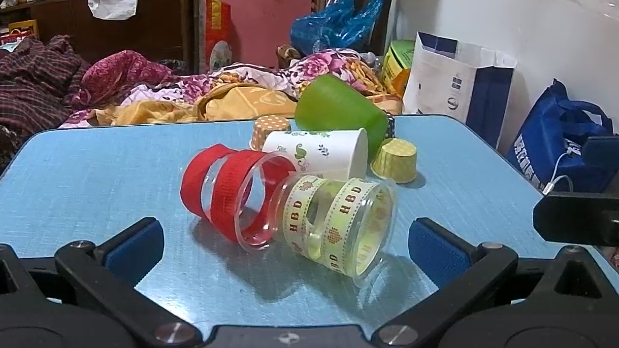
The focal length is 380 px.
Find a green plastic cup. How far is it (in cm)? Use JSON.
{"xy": [329, 103], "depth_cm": 38.3}
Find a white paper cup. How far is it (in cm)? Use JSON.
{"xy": [337, 153], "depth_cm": 28.1}
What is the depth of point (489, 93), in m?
0.754
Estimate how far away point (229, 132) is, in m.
0.429
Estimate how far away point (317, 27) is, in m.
1.522
